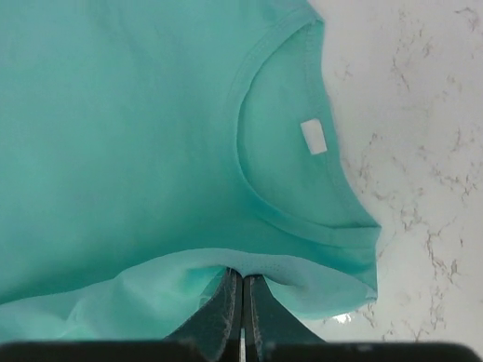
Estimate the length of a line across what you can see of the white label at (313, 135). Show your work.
Actual size: about 2.7 cm
Opposite edges: (309, 120), (319, 153)
Size in the image = sqrt((319 - 309)^2 + (153 - 120)^2) = 34 px
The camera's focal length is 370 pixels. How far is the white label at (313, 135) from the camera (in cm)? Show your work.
Distance = focal length * actual size / size in the image = 370 * 2.7 / 34 = 29.4 cm
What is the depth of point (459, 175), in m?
0.293
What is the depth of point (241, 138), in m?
0.294
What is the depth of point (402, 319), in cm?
30.5
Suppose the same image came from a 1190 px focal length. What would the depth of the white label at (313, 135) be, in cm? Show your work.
Distance = focal length * actual size / size in the image = 1190 * 2.7 / 34 = 94.5 cm
